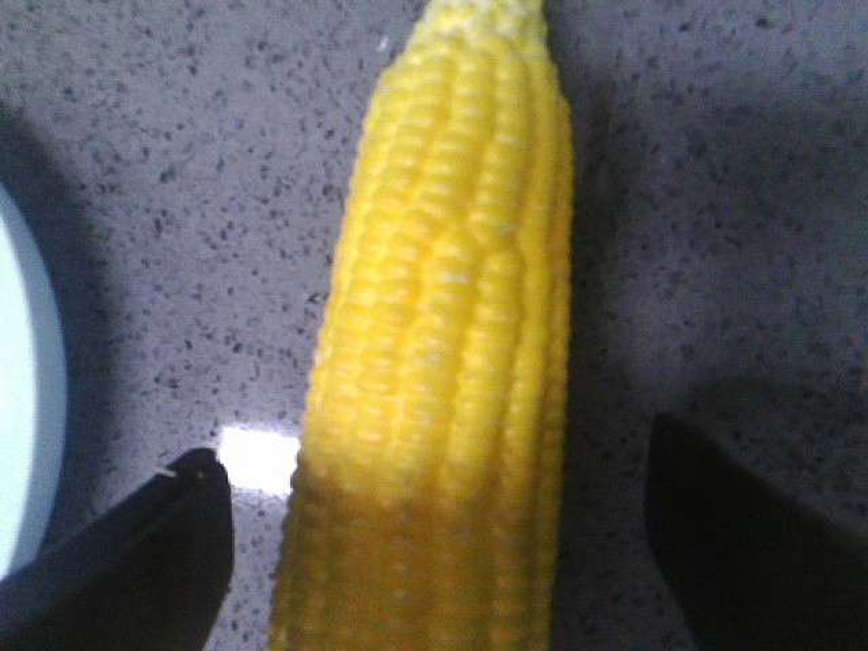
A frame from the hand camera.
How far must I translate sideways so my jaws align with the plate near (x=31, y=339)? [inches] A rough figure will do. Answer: The lateral shift required before the jaws line up with the plate near (x=31, y=339) is 4 inches to the left.
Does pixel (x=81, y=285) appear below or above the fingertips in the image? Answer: Pixel (x=81, y=285) appears above the fingertips in the image.
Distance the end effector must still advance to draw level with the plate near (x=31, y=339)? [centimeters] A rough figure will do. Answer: The gripper's remaining advance to be level with the plate near (x=31, y=339) is 4 centimeters.
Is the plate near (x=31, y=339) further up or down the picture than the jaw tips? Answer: In the picture, the plate near (x=31, y=339) appears further up.
